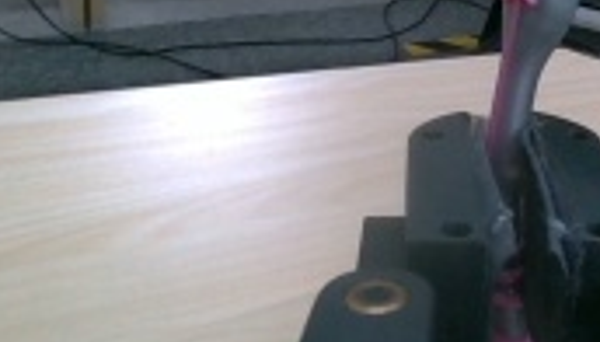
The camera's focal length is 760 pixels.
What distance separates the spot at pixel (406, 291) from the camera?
Approx. 2.9 inches
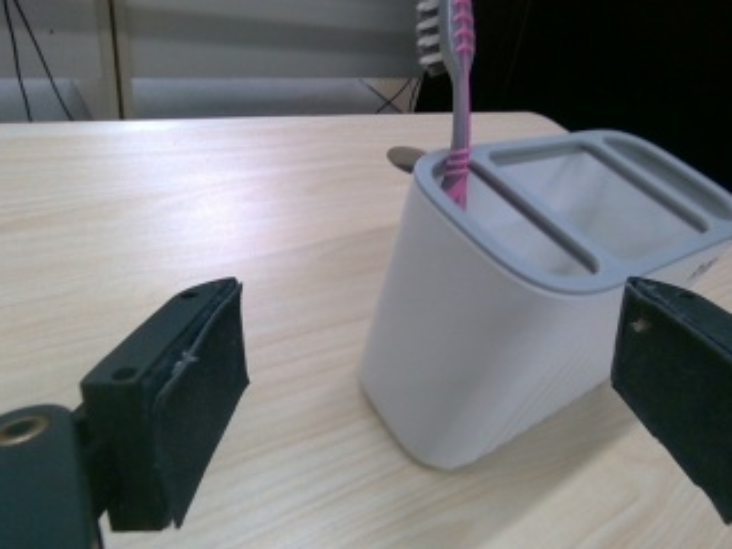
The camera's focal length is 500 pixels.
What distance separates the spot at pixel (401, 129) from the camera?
Approx. 18.1 inches
